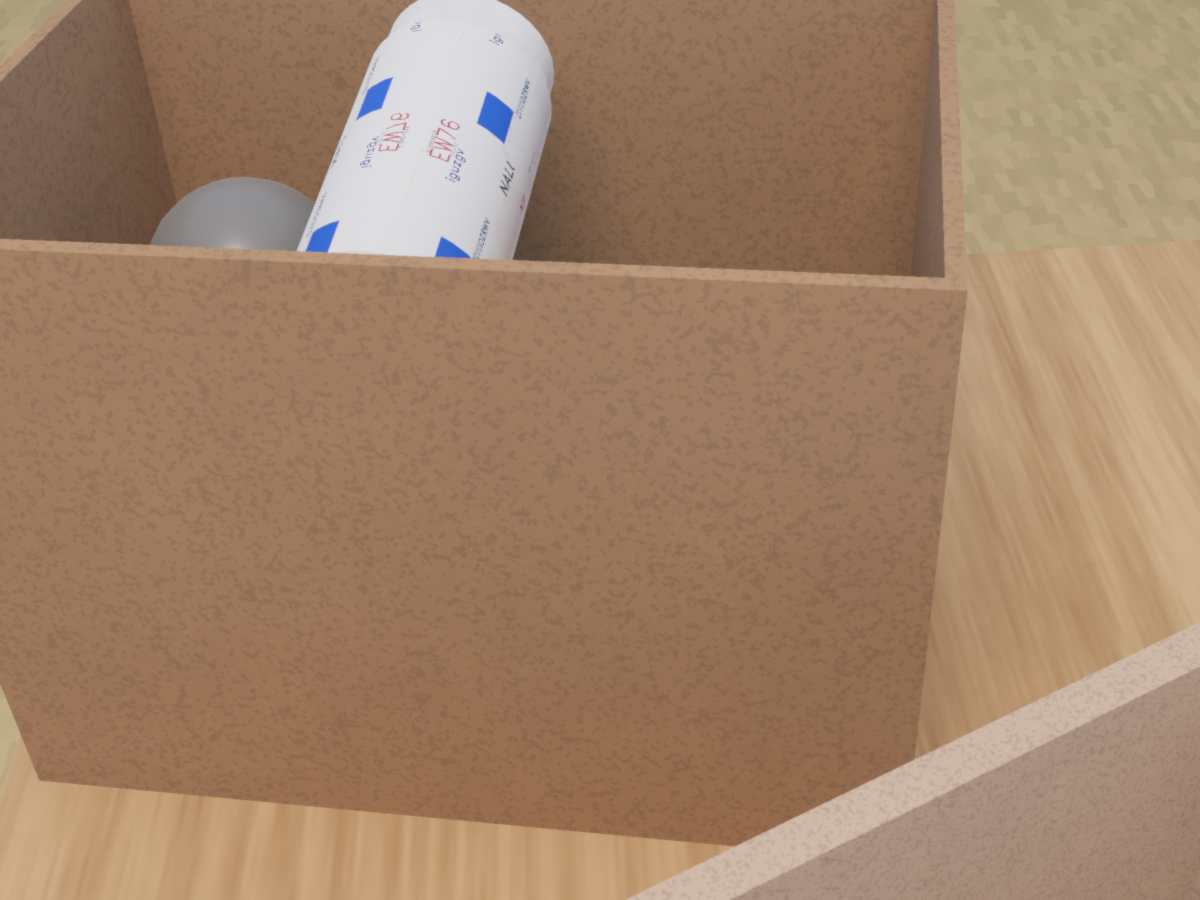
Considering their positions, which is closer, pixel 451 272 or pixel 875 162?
pixel 451 272

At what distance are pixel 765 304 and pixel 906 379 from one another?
4.1 centimetres

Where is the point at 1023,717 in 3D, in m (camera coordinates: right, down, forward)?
(0.091, 0.057, 0.343)

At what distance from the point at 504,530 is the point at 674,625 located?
5.8 cm

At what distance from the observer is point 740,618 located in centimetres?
46.3

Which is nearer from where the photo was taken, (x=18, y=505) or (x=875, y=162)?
(x=18, y=505)

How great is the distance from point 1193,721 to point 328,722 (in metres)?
0.273

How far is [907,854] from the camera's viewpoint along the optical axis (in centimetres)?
33.5

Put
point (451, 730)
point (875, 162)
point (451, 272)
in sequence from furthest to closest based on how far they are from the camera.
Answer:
1. point (875, 162)
2. point (451, 730)
3. point (451, 272)

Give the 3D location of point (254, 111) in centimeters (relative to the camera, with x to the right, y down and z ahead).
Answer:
(-13.1, -12.8, 60.7)

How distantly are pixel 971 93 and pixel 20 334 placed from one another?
2557mm

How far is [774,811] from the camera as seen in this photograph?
514 millimetres

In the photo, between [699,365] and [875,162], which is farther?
[875,162]

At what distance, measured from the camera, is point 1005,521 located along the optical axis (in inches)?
25.51

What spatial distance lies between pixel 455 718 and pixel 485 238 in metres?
0.154

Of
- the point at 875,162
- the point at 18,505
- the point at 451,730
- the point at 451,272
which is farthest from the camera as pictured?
the point at 875,162

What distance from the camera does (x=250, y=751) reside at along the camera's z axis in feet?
1.759

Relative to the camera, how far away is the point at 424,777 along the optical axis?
53.1cm

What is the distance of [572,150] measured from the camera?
1.958ft

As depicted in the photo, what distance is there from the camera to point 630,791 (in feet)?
1.702

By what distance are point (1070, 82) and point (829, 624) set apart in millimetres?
2563

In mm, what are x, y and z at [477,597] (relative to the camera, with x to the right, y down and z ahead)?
(-36, 44, 474)

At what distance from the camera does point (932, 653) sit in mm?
592
